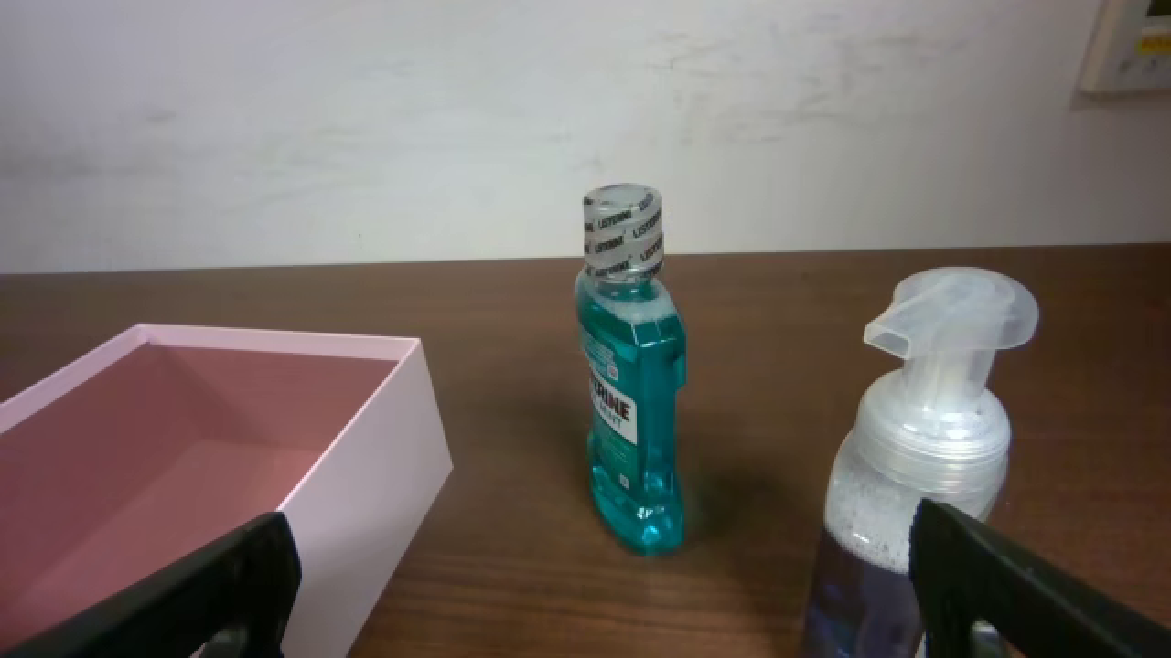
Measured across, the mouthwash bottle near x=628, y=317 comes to 4 cm.
